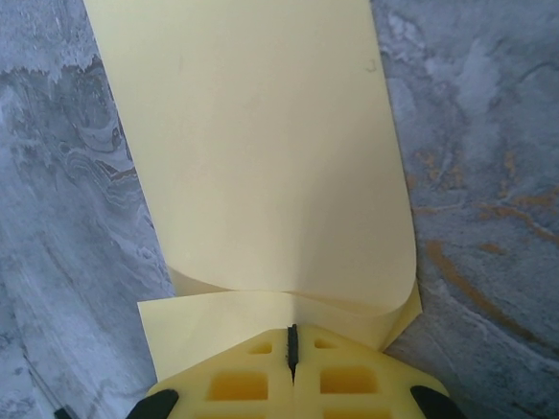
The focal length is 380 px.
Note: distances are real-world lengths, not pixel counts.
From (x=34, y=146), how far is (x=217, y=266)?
18.5cm

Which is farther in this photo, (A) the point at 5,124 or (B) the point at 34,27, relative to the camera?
(A) the point at 5,124

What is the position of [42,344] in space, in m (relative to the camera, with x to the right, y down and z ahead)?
(-0.273, 0.156, 0.437)

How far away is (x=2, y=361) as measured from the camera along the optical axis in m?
0.586

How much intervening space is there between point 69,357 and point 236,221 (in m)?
0.317

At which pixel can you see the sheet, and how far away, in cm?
(258, 136), 8.7 cm

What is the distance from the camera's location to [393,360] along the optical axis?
2.81 inches

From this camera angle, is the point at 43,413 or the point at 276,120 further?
the point at 43,413

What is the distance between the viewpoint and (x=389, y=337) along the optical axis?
76mm

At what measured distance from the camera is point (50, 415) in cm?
55.3

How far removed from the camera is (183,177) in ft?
0.375

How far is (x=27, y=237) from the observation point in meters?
0.326

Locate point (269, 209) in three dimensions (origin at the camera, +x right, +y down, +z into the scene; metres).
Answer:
(-0.002, 0.000, 0.091)

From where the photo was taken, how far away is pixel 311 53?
0.071 metres

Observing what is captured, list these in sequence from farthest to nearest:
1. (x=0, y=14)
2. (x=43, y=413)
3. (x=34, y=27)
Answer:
(x=43, y=413)
(x=0, y=14)
(x=34, y=27)

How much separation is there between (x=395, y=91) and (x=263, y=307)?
0.219ft

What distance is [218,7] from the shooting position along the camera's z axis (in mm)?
85

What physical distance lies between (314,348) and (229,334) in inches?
1.91
